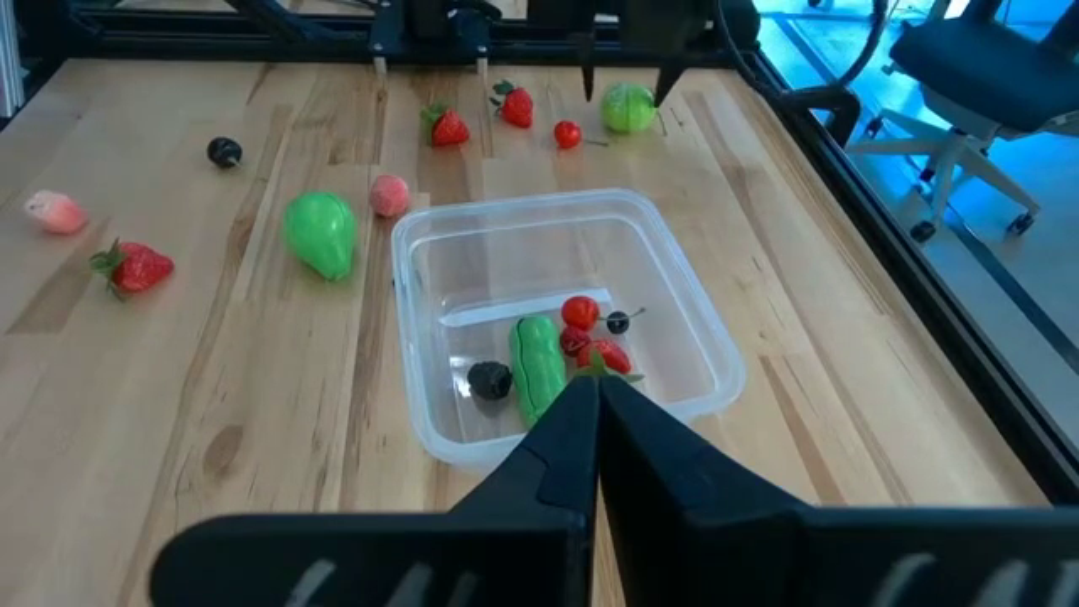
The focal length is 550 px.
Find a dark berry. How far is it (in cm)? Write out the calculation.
Pixel: (489, 373)
Edge pixels: (469, 381), (511, 381)
Span in pixels = 511 − 469 = 42 px
Actual span ≈ 2.5 cm
Distance from the camera = focal length × actual span / span in pixels = 550 × 2.5 / 42 = 32.7 cm
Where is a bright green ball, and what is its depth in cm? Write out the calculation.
Pixel: (628, 107)
Edge pixels: (602, 107), (654, 107)
Span in pixels = 654 − 602 = 52 px
Actual span ≈ 5.0 cm
Distance from the camera = focal length × actual span / span in pixels = 550 × 5.0 / 52 = 52.9 cm
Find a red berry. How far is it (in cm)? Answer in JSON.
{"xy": [579, 309], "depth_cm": 35.9}
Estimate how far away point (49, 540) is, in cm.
26.6
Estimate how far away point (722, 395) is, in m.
0.287
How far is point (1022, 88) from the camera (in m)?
1.632
